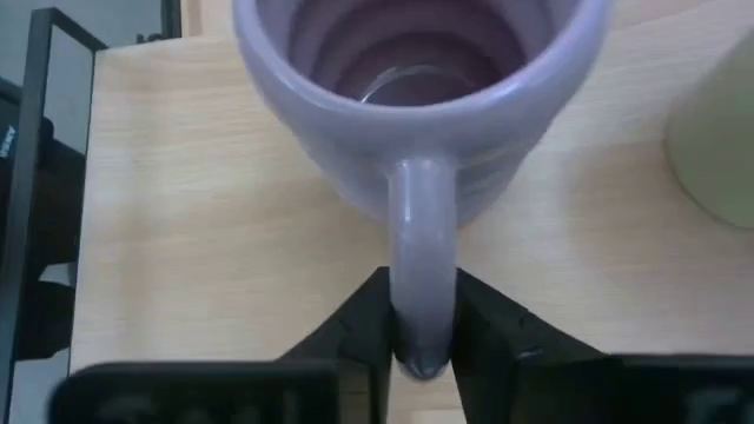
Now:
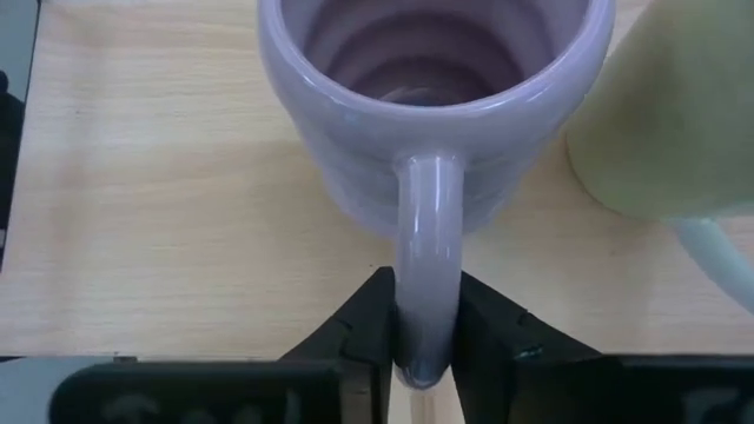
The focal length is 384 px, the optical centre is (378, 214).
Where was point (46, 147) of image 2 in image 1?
[108, 200]
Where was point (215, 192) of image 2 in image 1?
[282, 236]
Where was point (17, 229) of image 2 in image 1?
[84, 286]
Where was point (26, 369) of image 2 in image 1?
out of view
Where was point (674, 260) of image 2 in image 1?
out of view
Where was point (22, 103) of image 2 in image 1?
[83, 155]
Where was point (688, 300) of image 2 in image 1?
out of view
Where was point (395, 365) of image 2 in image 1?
on the gripper
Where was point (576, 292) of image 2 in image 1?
[704, 327]
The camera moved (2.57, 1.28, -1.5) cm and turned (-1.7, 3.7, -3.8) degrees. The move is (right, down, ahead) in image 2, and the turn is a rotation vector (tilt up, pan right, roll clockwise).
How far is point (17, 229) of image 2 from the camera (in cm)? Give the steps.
Same point in image 1: (84, 286)
Lens distortion: small
Without the rotation = (84, 286) rotated by (1.7, -3.7, 3.8) degrees = (40, 256)
Parallax in y = 256 − 229 = 27 px
Pixels from centre = 256 − 214 = 42 px
Depth = (focal length × move down − pixels from centre × move ahead) / parallax = (384 × 1.28 − 42 × (-1.5)) / 27 = (491.52 − (-63)) / 27 = 554.52 / 27 = 20.5 cm
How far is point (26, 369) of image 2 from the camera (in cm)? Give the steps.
Same point in image 1: out of view, so can't triangulate
Depth by eye ≈ 18.5 cm
